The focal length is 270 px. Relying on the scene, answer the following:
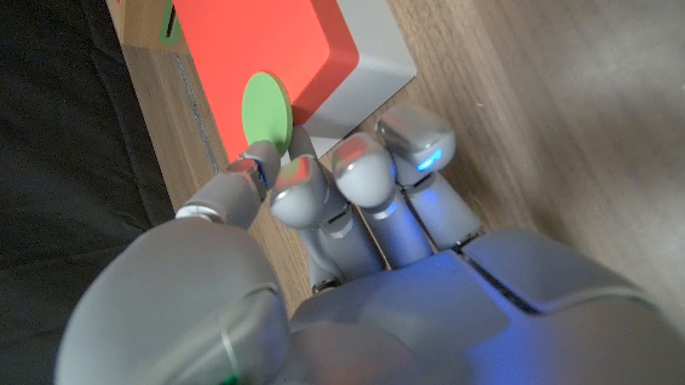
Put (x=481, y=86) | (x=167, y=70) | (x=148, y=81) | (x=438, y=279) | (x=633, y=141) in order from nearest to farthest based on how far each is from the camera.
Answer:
1. (x=438, y=279)
2. (x=633, y=141)
3. (x=481, y=86)
4. (x=167, y=70)
5. (x=148, y=81)

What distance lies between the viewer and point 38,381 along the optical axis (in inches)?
15.52

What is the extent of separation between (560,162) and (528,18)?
0.070 meters

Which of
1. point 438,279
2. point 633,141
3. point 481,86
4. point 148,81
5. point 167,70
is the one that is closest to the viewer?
point 438,279

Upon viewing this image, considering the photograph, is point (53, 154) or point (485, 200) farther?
point (53, 154)

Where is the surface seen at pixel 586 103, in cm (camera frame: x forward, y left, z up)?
(13.5, -11.7, 3.9)

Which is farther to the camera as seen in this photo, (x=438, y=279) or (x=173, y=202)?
(x=173, y=202)

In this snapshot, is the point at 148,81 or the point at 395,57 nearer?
the point at 395,57

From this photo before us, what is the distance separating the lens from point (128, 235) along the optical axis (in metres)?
0.529

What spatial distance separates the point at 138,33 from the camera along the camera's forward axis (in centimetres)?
31.2

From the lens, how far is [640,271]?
13.1 cm

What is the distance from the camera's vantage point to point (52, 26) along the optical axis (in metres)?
0.560

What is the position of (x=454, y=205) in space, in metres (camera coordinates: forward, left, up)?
(0.095, -0.039, -0.004)

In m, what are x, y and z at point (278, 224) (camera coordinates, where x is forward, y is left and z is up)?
(0.315, 0.076, -0.035)

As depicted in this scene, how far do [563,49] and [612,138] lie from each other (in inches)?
1.79

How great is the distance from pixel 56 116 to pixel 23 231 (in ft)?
0.700

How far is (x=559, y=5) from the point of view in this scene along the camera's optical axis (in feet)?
0.451

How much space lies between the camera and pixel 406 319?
6.7 cm

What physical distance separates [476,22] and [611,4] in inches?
2.18

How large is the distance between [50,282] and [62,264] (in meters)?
0.030

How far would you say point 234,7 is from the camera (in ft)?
0.552

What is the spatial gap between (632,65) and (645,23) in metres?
0.015

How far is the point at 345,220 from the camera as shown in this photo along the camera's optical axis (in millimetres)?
100
